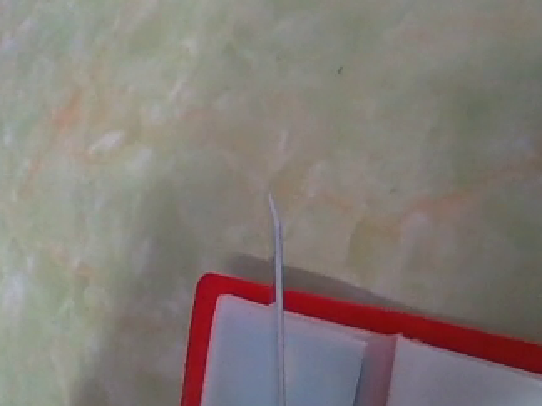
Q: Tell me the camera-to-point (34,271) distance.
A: 0.330 m
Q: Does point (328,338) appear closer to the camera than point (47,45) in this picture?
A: Yep
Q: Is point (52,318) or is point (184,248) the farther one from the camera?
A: Point (52,318)
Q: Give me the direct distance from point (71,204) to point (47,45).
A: 0.093 m
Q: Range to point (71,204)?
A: 0.311 m
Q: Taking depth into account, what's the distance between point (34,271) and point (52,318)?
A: 0.033 m
